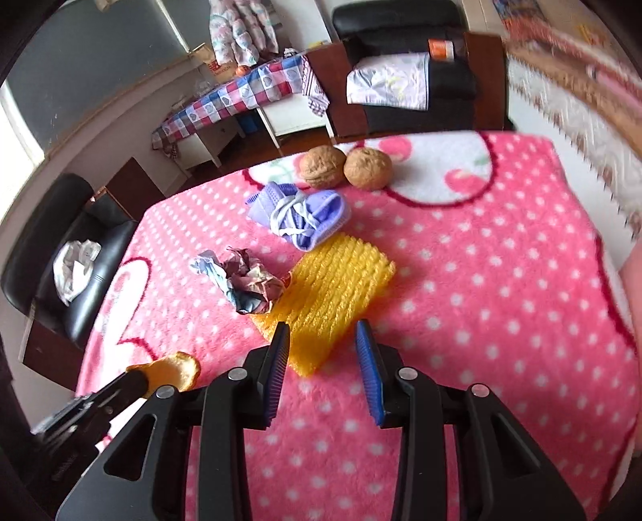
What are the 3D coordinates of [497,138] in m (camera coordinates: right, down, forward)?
(0.158, -0.113, 0.159)

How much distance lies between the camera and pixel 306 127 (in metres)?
1.27

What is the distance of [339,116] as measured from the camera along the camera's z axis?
3.603 feet

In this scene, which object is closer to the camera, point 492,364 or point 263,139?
point 492,364

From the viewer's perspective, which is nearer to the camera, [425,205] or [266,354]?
[266,354]

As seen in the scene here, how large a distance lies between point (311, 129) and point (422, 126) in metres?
0.72

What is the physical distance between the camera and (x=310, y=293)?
136mm

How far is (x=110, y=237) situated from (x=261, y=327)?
109.1 cm

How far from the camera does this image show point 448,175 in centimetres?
16.6

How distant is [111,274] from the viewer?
65.9 cm

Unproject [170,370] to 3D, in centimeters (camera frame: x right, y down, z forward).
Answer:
(-9.5, 6.7, 12.4)

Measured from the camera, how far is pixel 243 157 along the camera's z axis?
5.014ft

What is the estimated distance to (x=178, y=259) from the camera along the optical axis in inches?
8.62

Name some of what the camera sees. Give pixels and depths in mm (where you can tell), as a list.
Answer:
- yellow foam net (335, 295)
- purple face mask (303, 219): 154 mm
- black sofa (64, 257)
- crumpled wrapper (245, 283): 132 mm
- pink dotted blanket (482, 281): 118 mm

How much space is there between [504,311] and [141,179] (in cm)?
111.3

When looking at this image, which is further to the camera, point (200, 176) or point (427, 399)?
point (200, 176)

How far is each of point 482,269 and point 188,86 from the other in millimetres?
2398

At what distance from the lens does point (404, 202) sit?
6.57 inches
